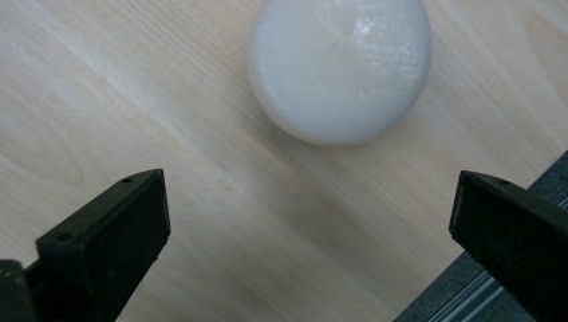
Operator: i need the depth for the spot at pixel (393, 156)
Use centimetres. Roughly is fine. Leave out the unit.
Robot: 14
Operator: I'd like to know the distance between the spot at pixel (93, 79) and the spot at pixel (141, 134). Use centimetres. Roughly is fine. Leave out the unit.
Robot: 3
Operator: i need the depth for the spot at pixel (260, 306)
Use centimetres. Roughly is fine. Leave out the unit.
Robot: 15
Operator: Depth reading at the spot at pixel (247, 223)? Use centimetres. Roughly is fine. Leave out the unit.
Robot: 15
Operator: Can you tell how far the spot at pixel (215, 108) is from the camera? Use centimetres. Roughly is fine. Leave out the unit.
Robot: 14
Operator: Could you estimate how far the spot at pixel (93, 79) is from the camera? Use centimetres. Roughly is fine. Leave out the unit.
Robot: 14
